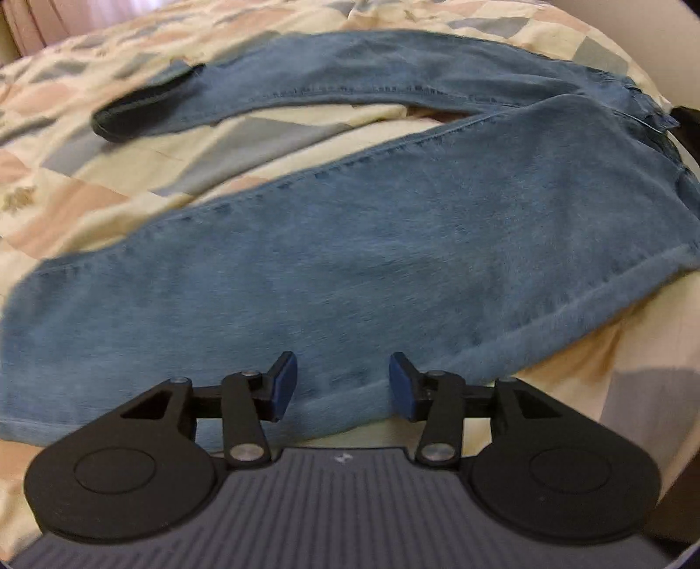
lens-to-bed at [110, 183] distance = 259 mm
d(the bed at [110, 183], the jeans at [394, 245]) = 290 mm
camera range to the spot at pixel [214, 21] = 469 mm
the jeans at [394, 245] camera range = 183 mm
